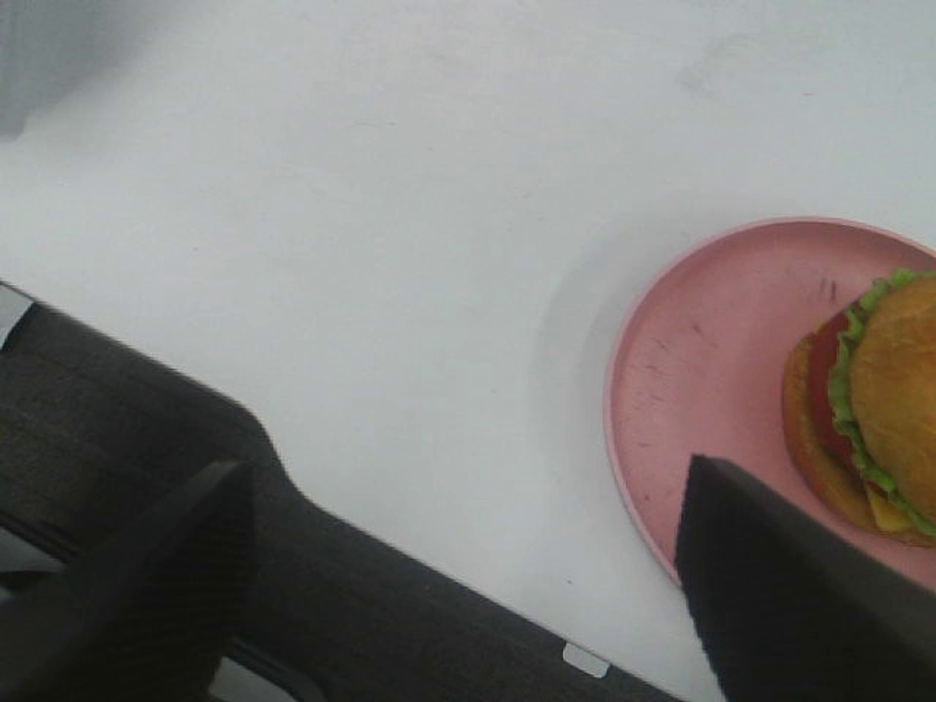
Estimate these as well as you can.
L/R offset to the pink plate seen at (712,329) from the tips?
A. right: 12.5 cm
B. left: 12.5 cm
A
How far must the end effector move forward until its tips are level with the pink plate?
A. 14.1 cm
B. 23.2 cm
B
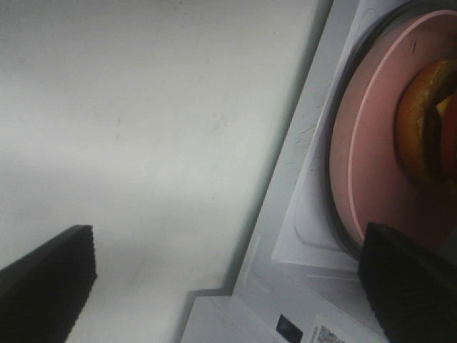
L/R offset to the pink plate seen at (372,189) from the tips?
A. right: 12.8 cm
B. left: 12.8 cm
A
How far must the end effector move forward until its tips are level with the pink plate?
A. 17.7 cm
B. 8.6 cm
A
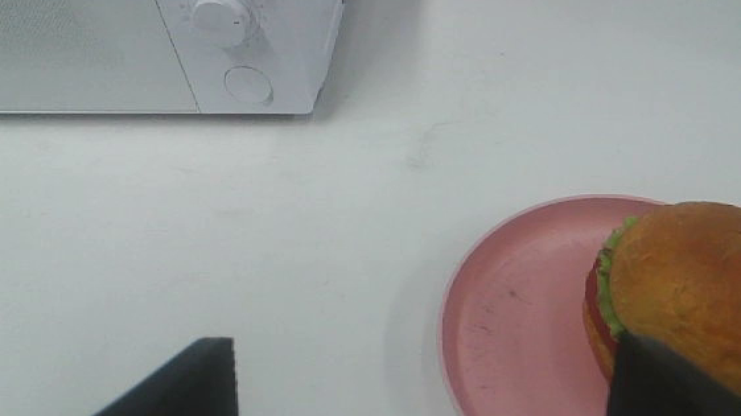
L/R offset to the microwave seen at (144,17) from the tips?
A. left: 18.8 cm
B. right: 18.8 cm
A
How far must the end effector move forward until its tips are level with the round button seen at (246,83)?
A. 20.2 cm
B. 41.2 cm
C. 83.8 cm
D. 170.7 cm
B
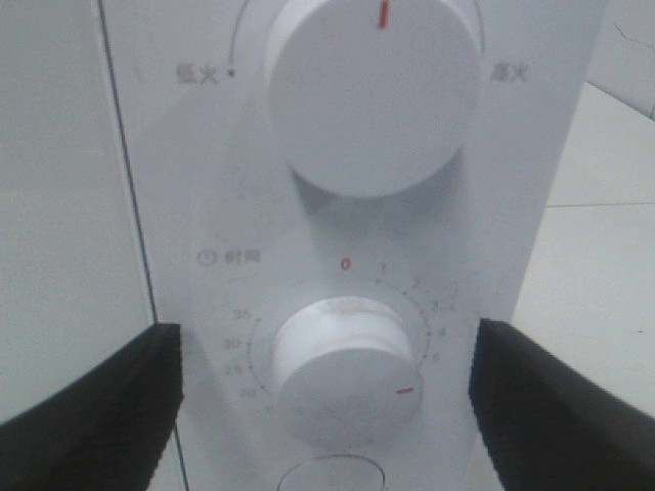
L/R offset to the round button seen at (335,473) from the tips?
right: 0.3 cm
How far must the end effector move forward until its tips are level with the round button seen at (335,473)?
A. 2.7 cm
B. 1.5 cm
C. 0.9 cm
A
